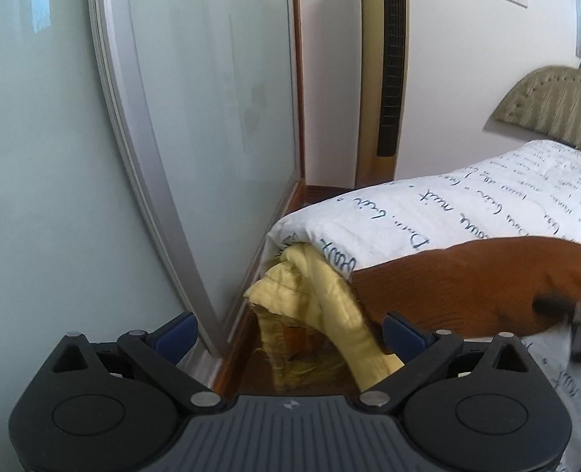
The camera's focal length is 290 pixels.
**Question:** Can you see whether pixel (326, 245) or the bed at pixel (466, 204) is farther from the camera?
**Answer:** The bed at pixel (466, 204)

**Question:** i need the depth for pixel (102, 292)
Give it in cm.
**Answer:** 27.1 cm

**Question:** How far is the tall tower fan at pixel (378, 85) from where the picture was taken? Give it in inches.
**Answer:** 26.6 in

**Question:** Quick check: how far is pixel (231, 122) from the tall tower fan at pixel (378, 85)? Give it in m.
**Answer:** 0.428 m

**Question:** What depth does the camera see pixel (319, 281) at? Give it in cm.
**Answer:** 20.8 cm

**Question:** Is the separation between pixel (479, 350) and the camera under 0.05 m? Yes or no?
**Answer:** No

